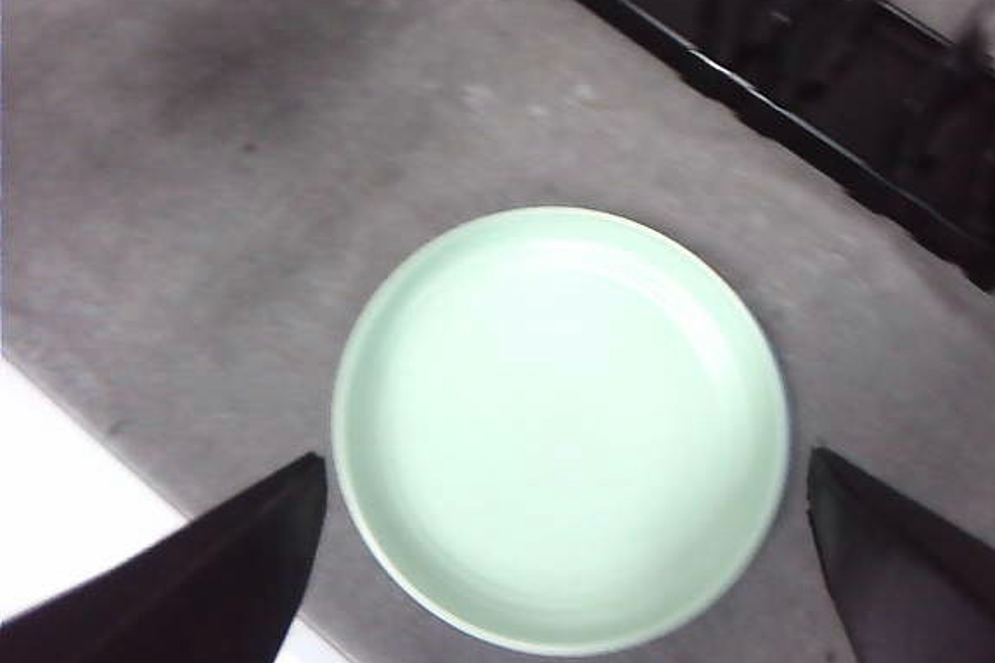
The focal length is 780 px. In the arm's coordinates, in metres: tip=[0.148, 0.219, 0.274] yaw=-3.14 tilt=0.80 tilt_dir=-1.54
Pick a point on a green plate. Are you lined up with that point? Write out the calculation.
Green plate: at (561, 423)
Where the gripper would land if lowered straight down: (574, 585)
Offset right in the picture ≈ -0.007 m
Offset up in the picture ≈ 0.073 m
Picture right, in the arm's axes = (cos(yaw), sin(yaw)) = (cos(-3.14), sin(-3.14)) = (-1.000, -0.002)
Picture up, in the arm's axes = (-sin(yaw), cos(yaw)) = (0.002, -1.000)
Move = offset right × picture right + offset up × picture up = -0.007 × (-1.000, -0.002) + 0.073 × (0.002, -1.000) = (0.007, -0.073) m
Target = tip + move = (0.148, 0.219) + (0.007, -0.073) = (0.155, 0.146) m
Length of the move = √(0.007² + (-0.073)²) = 0.073 m
Lined up (within 0.02 m)? 0.073 ≥ 0.02, so no
